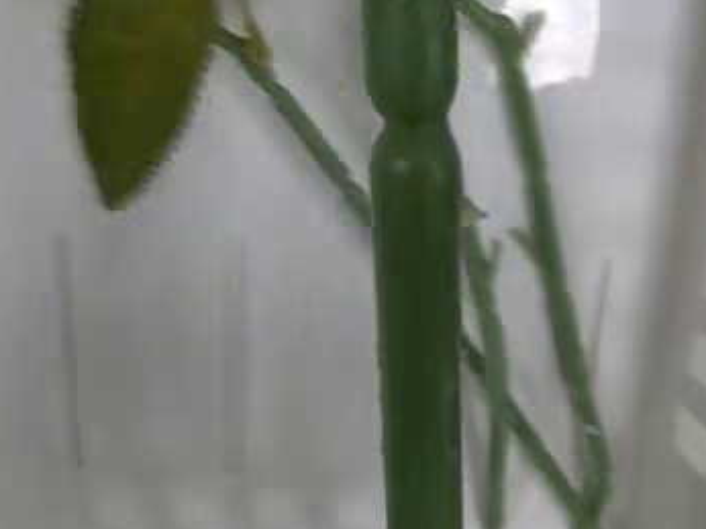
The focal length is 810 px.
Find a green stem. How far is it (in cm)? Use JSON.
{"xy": [509, 50], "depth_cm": 21.7}
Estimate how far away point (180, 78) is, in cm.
16.9
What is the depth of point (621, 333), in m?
0.245
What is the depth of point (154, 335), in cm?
23.4
